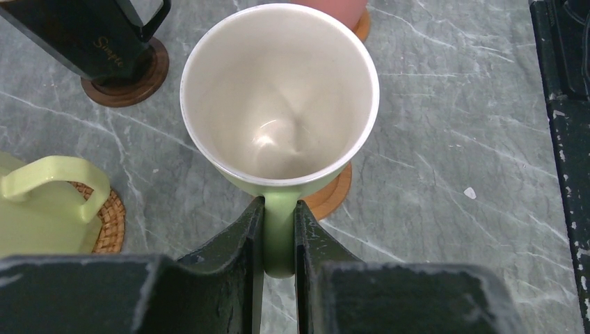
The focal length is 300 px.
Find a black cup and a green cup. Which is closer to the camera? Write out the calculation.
Black cup: at (83, 35), depth ≈ 22.2 cm
Green cup: at (277, 97), depth ≈ 17.4 cm
Compare the depths: 17.4 < 22.2
Answer: green cup
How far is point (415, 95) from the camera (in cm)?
28.2
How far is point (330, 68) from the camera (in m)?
0.147
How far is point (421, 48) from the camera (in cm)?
29.9
